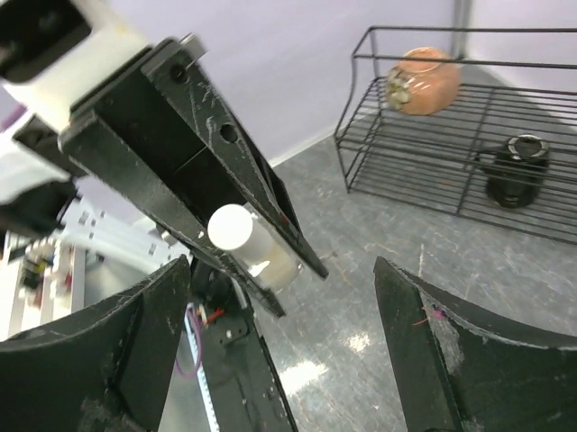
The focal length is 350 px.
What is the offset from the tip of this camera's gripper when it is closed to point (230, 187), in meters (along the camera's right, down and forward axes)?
(-0.032, -0.038, 0.062)

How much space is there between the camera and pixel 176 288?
132 mm

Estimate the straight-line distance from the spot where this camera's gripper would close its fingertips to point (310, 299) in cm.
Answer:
51.8

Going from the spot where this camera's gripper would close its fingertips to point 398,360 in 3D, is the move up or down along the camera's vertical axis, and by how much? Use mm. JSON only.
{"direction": "down", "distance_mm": 29}

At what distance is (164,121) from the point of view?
17.3 centimetres

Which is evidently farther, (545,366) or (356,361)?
(356,361)

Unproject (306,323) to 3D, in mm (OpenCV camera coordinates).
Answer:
(36, 190, 626)

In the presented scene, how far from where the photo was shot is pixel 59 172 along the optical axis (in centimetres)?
32.2

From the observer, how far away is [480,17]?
781mm

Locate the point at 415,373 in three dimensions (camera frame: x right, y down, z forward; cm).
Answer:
(3.8, 4.7, 10.4)

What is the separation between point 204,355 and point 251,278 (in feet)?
1.83

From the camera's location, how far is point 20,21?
12.4 cm

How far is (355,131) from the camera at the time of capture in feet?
2.74

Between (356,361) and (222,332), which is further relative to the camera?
(222,332)

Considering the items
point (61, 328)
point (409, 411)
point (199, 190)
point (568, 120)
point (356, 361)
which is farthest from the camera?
point (568, 120)

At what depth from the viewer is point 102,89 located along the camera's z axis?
15.8 cm

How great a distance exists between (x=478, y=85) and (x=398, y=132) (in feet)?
0.58

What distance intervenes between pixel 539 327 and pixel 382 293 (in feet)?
1.73

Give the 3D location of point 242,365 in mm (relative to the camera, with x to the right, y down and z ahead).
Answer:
(-79, 262, 617)

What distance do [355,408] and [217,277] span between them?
1.032 feet

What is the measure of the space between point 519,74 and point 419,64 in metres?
0.34

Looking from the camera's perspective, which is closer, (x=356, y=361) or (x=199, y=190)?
(x=199, y=190)

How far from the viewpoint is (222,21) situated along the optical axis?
0.64 metres

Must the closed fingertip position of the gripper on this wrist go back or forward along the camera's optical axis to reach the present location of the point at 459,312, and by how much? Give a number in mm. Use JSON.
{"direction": "back", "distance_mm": 61}

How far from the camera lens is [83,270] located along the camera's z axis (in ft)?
2.74

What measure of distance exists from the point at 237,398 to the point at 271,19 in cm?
69.1

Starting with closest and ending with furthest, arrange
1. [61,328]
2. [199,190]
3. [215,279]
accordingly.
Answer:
[61,328], [199,190], [215,279]
